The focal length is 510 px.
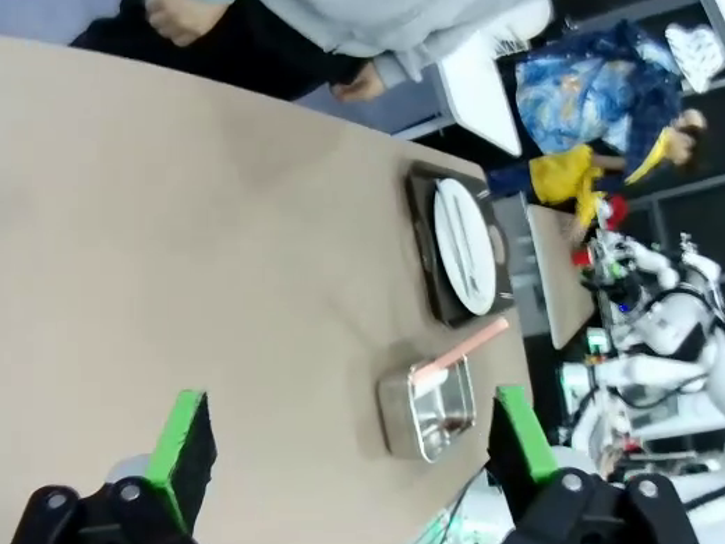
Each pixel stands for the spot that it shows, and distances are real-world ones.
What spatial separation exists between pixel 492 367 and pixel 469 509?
1.172 ft

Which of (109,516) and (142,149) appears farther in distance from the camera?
(142,149)

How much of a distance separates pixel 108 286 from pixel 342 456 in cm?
32.6

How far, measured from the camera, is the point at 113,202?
0.379 metres

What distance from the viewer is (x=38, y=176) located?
323 millimetres

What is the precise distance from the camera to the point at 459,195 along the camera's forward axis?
0.967m

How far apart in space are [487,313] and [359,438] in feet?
1.617

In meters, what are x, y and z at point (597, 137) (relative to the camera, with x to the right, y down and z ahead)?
(0.935, -0.527, 1.814)

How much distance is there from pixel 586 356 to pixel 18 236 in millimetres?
2566

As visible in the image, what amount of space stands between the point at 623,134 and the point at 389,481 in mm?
1689

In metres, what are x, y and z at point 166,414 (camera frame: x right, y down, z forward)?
(-0.159, 0.117, 0.381)

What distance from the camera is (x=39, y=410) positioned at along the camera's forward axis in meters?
0.293

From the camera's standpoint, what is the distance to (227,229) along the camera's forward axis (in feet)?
1.577

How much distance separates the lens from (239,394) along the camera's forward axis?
1.482 feet

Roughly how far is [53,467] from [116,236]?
0.189m

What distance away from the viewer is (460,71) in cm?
132.7

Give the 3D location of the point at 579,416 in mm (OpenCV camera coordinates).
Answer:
(971, 646, 2065)

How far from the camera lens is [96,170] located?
0.369 metres

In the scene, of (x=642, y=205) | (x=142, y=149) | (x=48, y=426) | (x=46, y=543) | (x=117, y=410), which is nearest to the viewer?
(x=46, y=543)

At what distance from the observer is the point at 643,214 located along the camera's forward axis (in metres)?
3.552

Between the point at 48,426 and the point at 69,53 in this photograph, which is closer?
the point at 48,426

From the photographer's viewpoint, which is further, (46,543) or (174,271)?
(174,271)

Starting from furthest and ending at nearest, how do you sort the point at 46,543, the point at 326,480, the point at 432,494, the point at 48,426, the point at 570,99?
the point at 570,99 → the point at 432,494 → the point at 326,480 → the point at 48,426 → the point at 46,543
